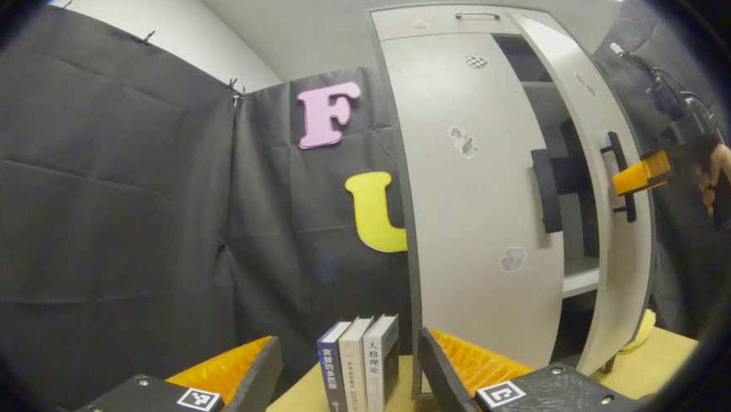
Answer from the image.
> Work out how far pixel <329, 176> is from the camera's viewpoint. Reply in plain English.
Seen from the camera, pixel <329, 176> lies at a depth of 102.6 cm.
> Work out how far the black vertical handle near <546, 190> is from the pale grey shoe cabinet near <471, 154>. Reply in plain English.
Measured in 3D, the distance from the black vertical handle near <546, 190> to the pale grey shoe cabinet near <471, 154> is 14.3 cm.
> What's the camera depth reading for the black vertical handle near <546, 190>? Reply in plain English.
From the lens, the black vertical handle near <546, 190> is about 33.7 cm away.
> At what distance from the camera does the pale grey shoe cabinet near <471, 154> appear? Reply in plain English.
The depth of the pale grey shoe cabinet near <471, 154> is 41.1 cm.
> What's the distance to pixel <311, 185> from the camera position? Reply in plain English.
In this image, the depth of pixel <311, 185> is roughly 102.8 cm.
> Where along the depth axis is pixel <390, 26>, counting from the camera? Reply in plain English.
Looking through the camera, pixel <390, 26> is about 48.5 cm away.
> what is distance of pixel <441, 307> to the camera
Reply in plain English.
The depth of pixel <441, 307> is 39.8 cm.
